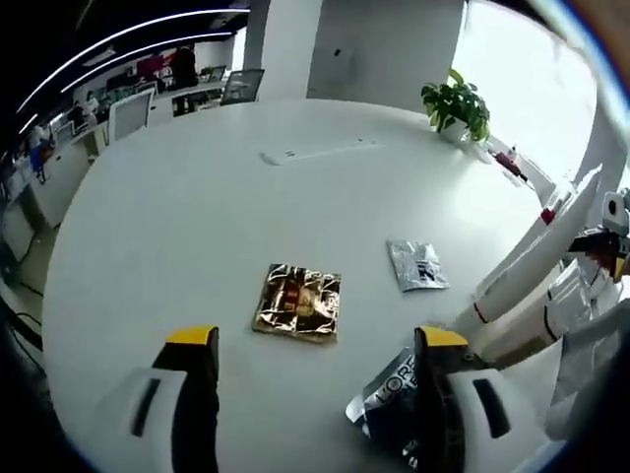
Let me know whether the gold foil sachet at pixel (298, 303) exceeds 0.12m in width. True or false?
false

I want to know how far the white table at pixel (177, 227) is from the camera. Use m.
~0.194m

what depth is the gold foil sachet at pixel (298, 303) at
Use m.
~0.154m

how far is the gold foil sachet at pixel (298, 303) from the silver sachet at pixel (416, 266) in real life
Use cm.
~12.4cm

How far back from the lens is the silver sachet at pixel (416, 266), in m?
~0.194m

